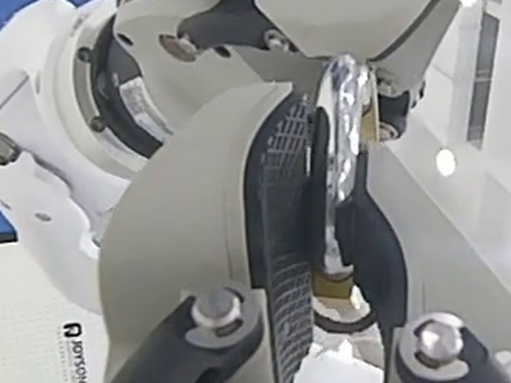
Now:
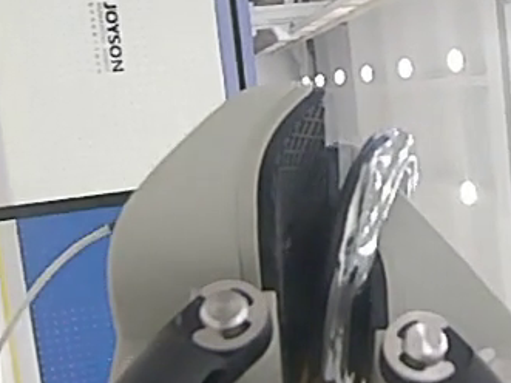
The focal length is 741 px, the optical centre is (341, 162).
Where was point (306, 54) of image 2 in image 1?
out of view
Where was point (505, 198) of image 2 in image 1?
out of view
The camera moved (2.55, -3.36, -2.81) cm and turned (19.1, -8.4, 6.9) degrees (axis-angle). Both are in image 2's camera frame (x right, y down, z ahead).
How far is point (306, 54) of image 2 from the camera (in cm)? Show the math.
Same point in image 1: out of view, so can't triangulate
Depth by eye: about 977.7 cm
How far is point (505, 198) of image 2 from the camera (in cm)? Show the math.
Same point in image 1: out of view, so can't triangulate
Depth by eye: about 816.3 cm
